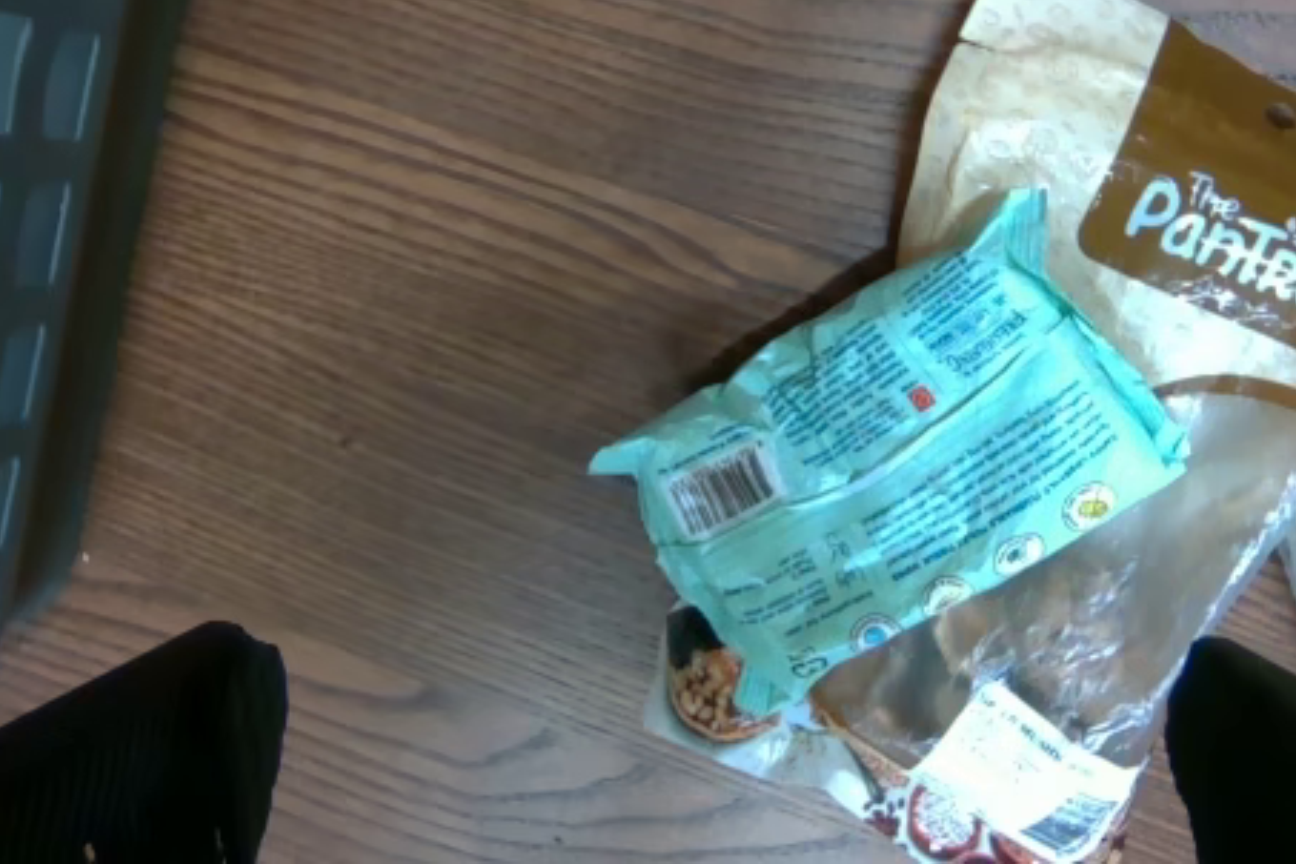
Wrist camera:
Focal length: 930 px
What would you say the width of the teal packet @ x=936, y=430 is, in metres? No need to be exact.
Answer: 0.07 metres
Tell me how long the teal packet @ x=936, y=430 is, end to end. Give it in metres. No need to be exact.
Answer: 0.11 metres
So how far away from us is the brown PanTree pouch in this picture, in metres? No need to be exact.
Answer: 0.21 metres
